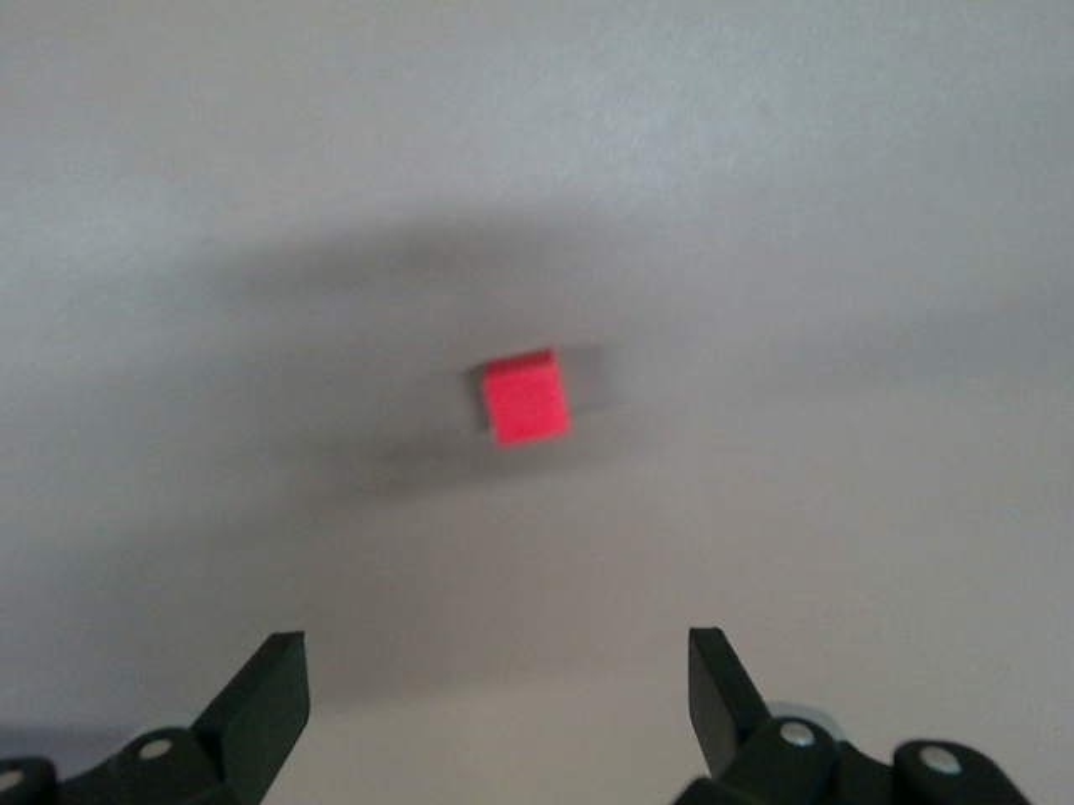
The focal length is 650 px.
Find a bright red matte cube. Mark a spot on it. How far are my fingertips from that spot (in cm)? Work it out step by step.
Where the fingertips would meet: pixel (498, 641), depth ≈ 16.4 cm
Bright red matte cube: pixel (521, 386), depth ≈ 31.5 cm
Ahead = object depth - fingertip depth = 31.5 - 16.4 = 15.1 cm
Right of the fingertips ≈ 0.1 cm
Down from the fingertips ≈ -6.9 cm
Distance = sqrt(ahead^2 + right^2 + down^2) = sqrt(15.1^2 + 0.1^2 + (-6.9)^2) = 16.6 cm
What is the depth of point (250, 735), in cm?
12.0
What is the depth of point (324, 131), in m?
0.298
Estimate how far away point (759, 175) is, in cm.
30.5
